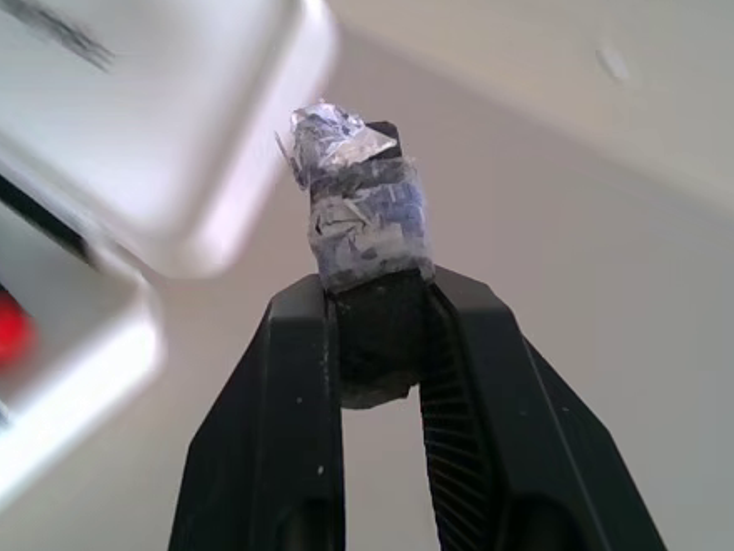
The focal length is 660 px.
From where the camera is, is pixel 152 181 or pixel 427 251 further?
pixel 152 181

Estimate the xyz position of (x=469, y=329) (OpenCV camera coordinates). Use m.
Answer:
(0.012, 0.006, 0.078)

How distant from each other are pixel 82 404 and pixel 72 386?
1.0cm

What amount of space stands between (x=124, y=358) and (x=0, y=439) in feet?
0.113

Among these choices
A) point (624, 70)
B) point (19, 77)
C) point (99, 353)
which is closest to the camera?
point (99, 353)

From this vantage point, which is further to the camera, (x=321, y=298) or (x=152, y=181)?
(x=152, y=181)

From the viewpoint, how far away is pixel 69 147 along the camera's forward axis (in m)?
0.191

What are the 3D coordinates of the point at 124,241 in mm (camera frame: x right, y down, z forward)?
(-72, -10, 189)

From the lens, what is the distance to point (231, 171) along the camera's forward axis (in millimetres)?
185

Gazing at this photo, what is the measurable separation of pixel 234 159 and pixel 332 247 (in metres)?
0.106

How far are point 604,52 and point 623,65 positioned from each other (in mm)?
13

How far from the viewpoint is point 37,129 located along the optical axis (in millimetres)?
194

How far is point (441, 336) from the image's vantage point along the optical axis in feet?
0.271

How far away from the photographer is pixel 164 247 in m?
0.186

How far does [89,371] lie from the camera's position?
158 mm

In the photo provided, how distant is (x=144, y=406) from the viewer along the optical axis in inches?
6.97

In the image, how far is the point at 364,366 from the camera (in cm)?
8.6

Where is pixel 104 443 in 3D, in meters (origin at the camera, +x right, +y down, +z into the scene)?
(-0.069, 0.044, 0.170)

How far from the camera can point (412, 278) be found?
0.291ft

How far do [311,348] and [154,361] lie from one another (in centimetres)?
11.9

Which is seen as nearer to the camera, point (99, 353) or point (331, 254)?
point (331, 254)

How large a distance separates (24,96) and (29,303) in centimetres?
6.5

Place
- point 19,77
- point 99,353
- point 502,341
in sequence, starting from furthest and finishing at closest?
point 19,77 → point 99,353 → point 502,341
